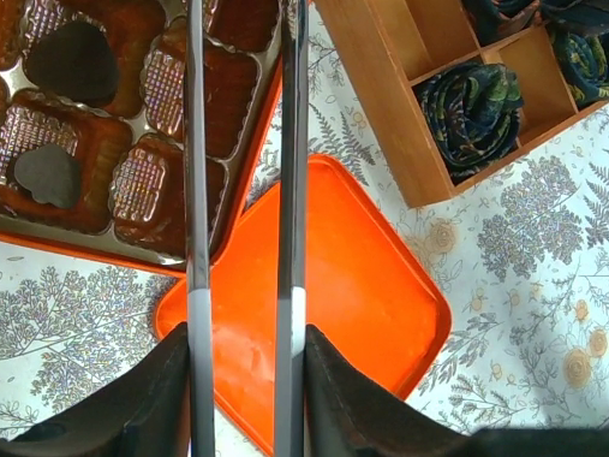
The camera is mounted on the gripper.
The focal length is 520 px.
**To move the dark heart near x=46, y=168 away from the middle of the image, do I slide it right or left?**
Left.

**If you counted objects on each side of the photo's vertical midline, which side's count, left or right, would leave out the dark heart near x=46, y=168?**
Right.

